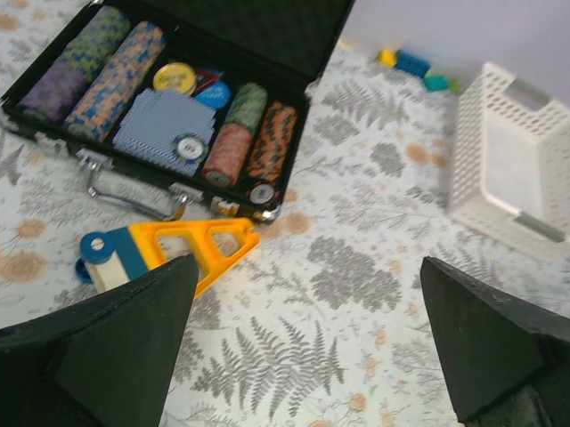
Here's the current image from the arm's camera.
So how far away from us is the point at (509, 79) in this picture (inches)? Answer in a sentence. The z-distance from the camera to the point at (509, 79) is 24.8 in.
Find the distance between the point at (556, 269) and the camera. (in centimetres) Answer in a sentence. The depth of the point at (556, 269) is 57.6 cm.
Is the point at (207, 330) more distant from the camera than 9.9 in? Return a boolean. true
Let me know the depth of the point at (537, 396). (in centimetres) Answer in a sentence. The estimated depth of the point at (537, 396) from the camera is 7.0 cm.
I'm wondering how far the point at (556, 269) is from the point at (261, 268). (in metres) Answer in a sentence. The straight-line distance between the point at (261, 268) and the point at (556, 269) is 0.481 m.
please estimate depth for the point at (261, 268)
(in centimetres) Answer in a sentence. Relative to the camera, the point at (261, 268) sits at a depth of 43.5 cm.
